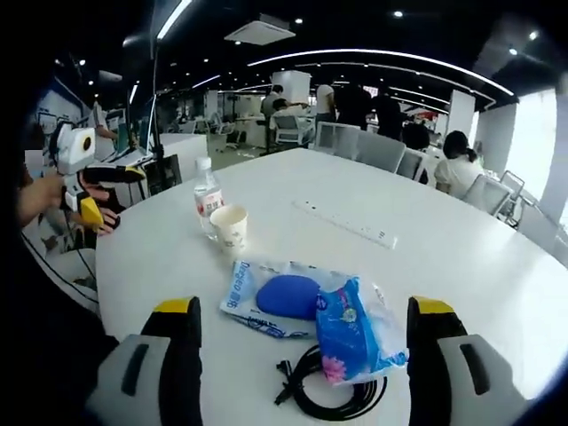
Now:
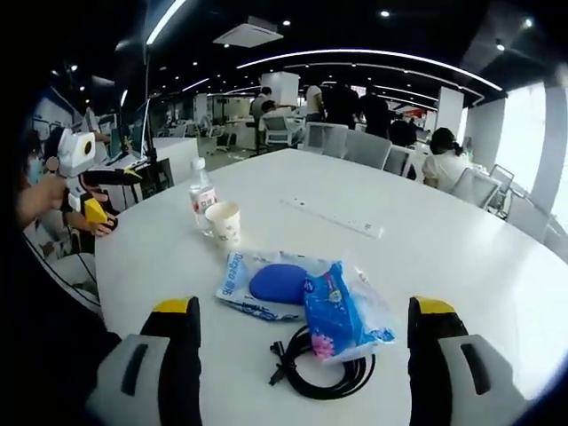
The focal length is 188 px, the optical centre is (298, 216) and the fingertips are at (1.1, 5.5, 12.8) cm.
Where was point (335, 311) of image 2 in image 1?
[348, 332]
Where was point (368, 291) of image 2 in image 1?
[386, 313]
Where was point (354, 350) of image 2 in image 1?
[368, 375]
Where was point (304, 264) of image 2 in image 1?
[316, 277]
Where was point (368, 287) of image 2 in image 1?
[385, 309]
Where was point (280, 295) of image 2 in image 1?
[288, 310]
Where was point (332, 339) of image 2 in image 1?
[344, 362]
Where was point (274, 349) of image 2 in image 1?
[281, 368]
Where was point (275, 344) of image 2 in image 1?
[282, 363]
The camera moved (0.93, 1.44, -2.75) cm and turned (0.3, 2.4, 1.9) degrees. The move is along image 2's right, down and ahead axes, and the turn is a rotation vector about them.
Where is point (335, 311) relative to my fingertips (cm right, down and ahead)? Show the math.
Same point in image 1: (348, 332)
Lens distortion: too large to triangulate
Estimated depth ≈ 20.9 cm
Right of the camera ≈ 4.5 cm
Down from the camera ≈ 11.9 cm
Offset = (right, down, depth) − fingertips = (4.5, 11.9, 20.9) − (1.1, 5.5, 12.8) = (3.4, 6.4, 8.1) cm
Would the fingertips close on that exact spot? no
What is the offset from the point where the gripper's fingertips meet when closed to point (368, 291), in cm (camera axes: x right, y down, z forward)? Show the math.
Same point in image 1: (386, 313)
Lens distortion: too large to triangulate
Estimated depth ≈ 20.4 cm
Right of the camera ≈ 8.5 cm
Down from the camera ≈ 9.1 cm
Offset = (right, down, depth) − fingertips = (8.5, 9.1, 20.4) − (1.1, 5.5, 12.8) = (7.4, 3.6, 7.6) cm
Would the fingertips close on that exact spot? no
